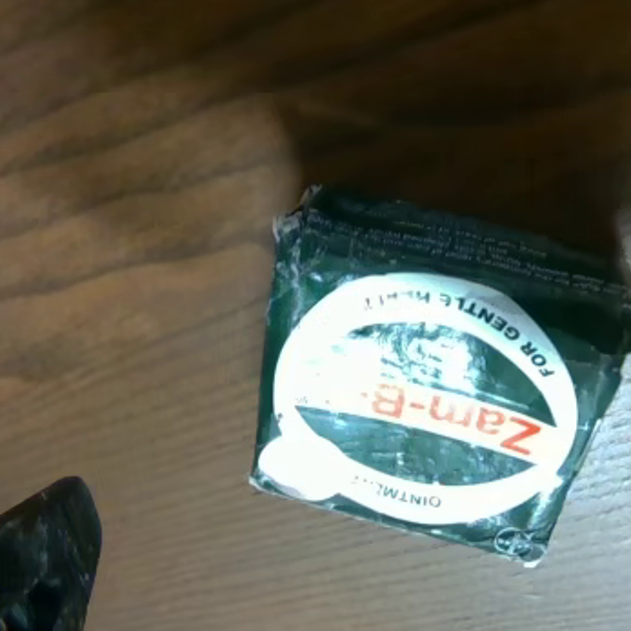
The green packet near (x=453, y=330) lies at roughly 10 centimetres from the camera.
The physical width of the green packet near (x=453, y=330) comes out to 6 centimetres.
